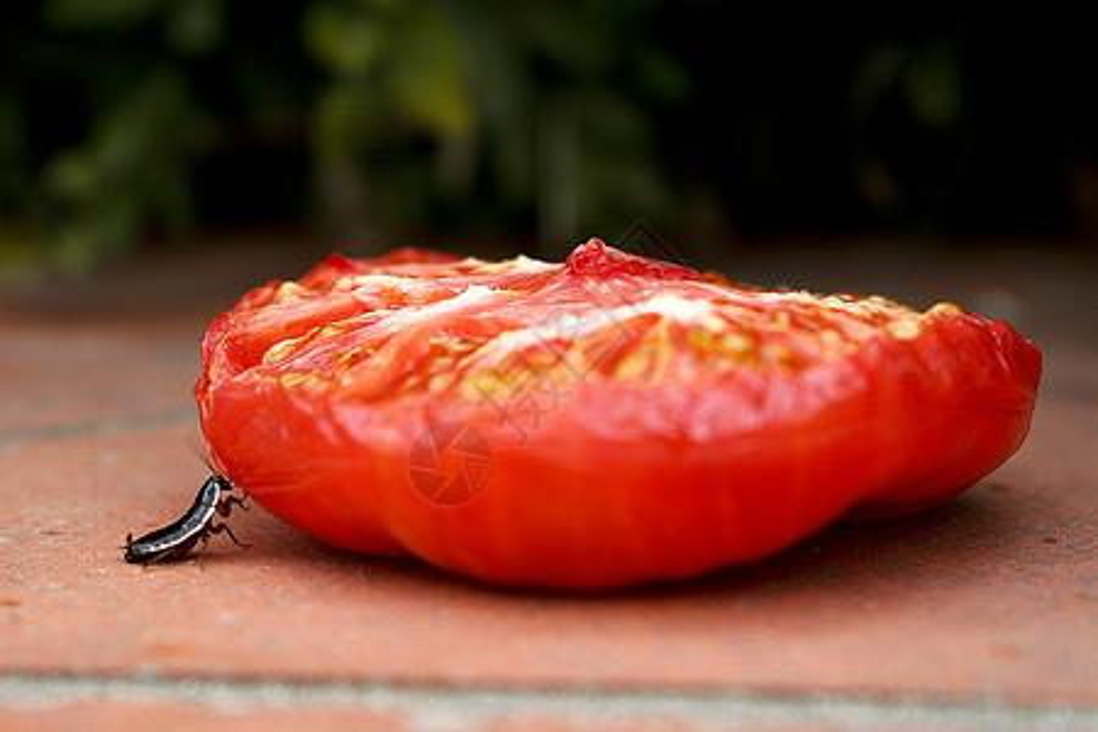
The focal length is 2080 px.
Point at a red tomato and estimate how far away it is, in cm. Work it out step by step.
Position in the image: (599, 408)
Opposite edges: (203, 408), (1023, 416)
Size in the image = √((1023 - 203)² + (416 - 408)²) = 820 px
Actual size ≈ 9.2 cm
Distance from the camera = focal length × actual size / size in the image = 2080 × 9.2 / 820 = 23.3 cm
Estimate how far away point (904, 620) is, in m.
0.227
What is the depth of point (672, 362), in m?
0.229
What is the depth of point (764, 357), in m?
0.231
